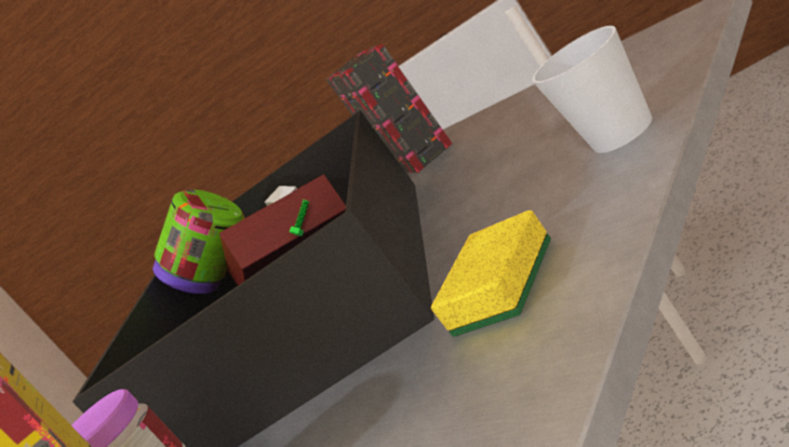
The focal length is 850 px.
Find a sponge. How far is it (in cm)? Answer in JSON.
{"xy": [492, 275], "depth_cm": 64.0}
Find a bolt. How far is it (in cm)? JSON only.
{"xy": [300, 219], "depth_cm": 92.1}
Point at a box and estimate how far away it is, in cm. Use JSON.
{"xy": [274, 228], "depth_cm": 92.8}
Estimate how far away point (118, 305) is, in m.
4.037
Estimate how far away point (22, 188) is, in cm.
382.9
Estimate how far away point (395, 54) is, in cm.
324.0
